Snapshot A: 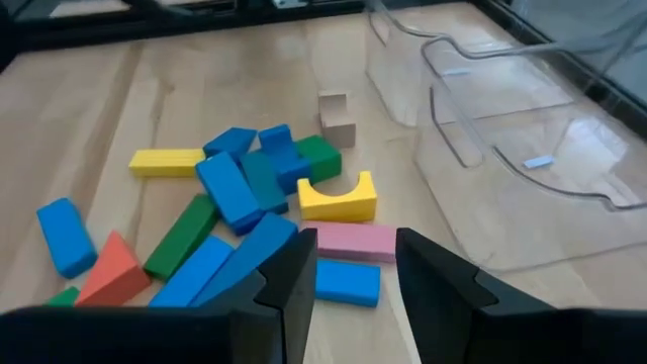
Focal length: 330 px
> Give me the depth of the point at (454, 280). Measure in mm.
69
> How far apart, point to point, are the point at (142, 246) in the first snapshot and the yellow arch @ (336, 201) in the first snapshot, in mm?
162
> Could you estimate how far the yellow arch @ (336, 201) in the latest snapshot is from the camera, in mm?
255
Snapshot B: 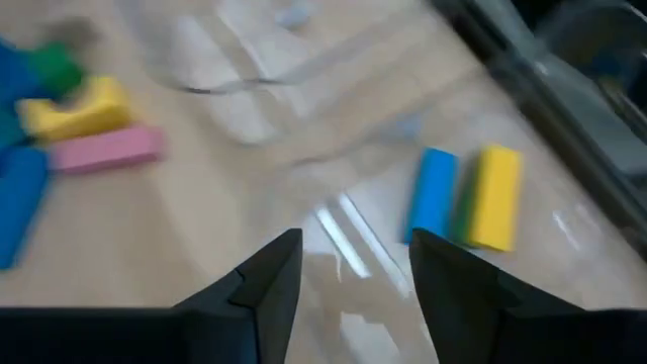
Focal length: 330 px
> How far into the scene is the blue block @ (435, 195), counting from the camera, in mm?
249
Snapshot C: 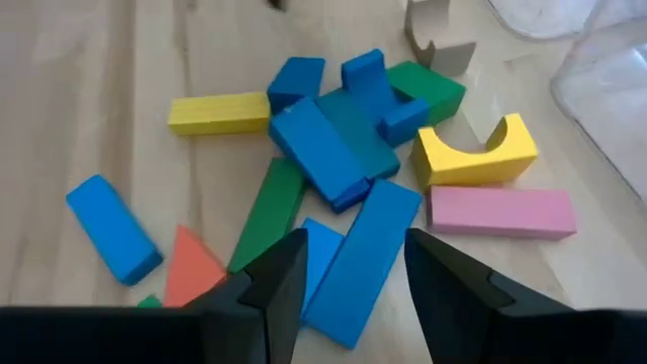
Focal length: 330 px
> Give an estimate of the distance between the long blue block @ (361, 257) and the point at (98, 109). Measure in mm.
236
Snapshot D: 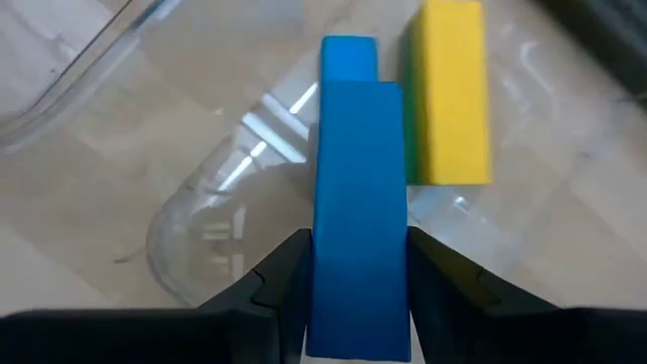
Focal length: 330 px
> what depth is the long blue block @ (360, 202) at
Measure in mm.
99
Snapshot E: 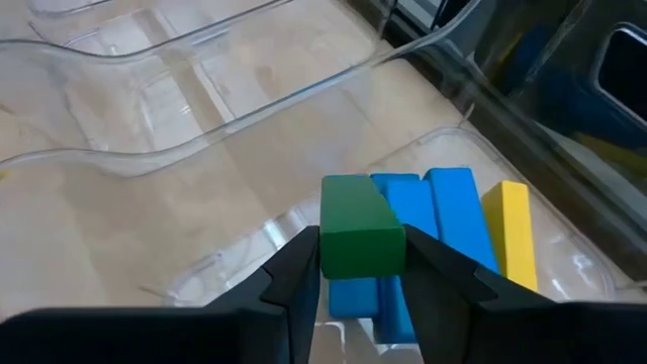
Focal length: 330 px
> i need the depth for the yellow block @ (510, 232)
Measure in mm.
173
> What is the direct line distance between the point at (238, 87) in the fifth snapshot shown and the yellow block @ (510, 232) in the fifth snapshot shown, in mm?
200
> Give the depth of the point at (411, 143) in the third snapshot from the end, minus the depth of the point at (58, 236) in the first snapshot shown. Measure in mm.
-41
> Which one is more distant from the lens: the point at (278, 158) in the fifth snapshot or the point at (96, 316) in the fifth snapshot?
point at (278, 158) in the fifth snapshot
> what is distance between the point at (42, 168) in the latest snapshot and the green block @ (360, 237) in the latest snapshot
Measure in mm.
218
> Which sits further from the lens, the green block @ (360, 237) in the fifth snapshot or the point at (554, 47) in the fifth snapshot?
point at (554, 47) in the fifth snapshot
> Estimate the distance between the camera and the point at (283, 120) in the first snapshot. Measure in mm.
367
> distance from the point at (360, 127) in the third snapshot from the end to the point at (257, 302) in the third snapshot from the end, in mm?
167
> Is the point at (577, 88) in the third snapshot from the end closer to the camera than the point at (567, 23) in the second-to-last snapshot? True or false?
False
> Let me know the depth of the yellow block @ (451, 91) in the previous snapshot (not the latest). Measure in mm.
137
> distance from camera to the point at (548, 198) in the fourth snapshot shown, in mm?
174
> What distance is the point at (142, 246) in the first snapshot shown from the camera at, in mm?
268
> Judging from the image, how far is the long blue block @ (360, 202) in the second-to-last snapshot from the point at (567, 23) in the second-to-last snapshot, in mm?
165
